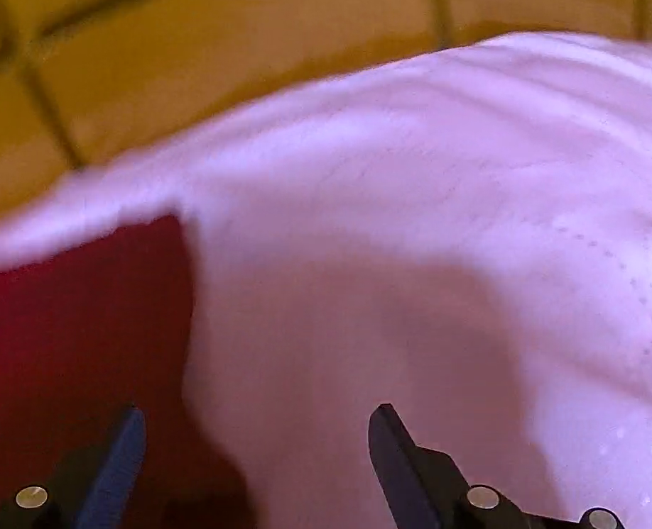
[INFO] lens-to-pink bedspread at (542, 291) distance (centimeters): 16.9
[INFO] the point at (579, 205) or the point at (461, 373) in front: point at (461, 373)
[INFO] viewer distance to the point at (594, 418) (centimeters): 12.0
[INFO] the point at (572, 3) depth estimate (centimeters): 41.9
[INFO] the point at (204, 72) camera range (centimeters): 35.5
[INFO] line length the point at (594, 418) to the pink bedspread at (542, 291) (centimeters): 6.3
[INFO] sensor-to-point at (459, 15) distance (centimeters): 39.8
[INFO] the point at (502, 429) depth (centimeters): 12.6
